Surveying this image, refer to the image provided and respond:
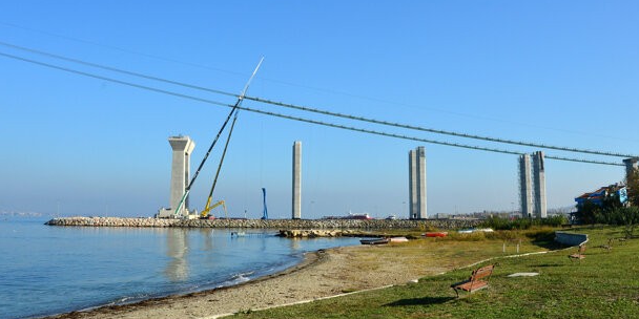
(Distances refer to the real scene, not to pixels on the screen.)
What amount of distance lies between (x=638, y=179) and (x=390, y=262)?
49.1 m

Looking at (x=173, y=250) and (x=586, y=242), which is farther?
(x=173, y=250)

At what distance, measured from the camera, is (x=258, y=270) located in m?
36.4

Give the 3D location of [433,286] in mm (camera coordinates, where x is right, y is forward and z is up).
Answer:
(3318, 16144, -3710)

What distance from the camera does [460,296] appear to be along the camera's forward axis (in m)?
13.3

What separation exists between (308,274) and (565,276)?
638 inches

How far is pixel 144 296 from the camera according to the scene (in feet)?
79.5

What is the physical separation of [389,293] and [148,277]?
69.2 feet

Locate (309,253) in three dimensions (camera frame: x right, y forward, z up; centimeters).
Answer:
(-88, 5064, -850)

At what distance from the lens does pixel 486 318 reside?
10369mm

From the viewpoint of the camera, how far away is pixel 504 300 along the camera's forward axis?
40.0ft

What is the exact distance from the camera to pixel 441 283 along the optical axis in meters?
16.8

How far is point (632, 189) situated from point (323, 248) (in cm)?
4017

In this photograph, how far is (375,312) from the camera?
12346 mm

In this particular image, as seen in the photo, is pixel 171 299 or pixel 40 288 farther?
pixel 40 288

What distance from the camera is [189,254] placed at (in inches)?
2040

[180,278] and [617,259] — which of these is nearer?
[617,259]

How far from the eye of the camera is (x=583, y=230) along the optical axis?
46618mm

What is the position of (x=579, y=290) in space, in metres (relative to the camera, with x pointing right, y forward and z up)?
(6.06, 12.80, -3.05)

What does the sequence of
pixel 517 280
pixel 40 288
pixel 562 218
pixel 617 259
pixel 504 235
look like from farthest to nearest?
pixel 562 218
pixel 504 235
pixel 40 288
pixel 617 259
pixel 517 280

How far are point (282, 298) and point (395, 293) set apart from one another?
207 inches

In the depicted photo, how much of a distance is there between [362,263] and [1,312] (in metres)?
20.2

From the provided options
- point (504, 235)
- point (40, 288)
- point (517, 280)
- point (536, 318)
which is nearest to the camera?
point (536, 318)
